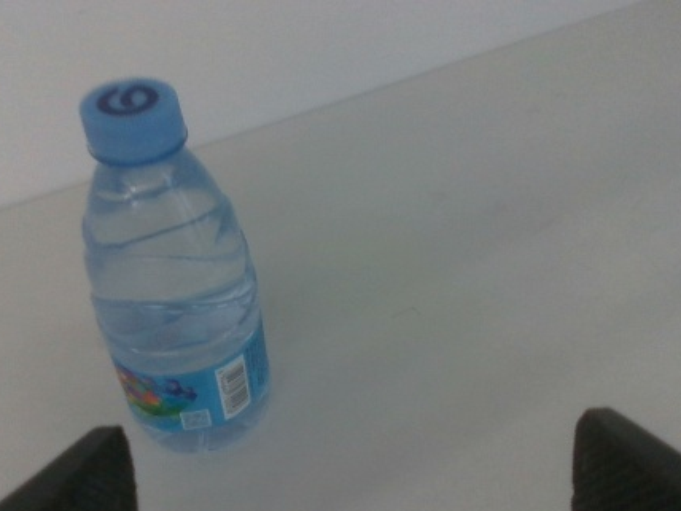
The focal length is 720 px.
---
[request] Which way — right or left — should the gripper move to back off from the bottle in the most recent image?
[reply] right
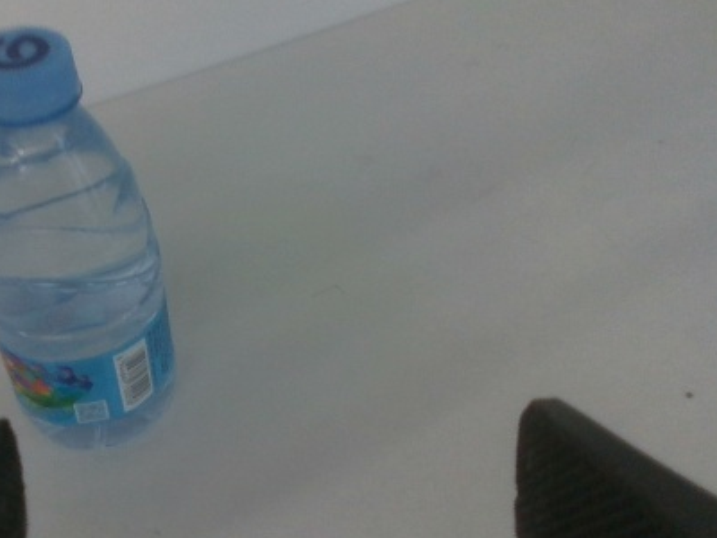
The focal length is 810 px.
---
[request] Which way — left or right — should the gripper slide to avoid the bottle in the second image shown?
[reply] right
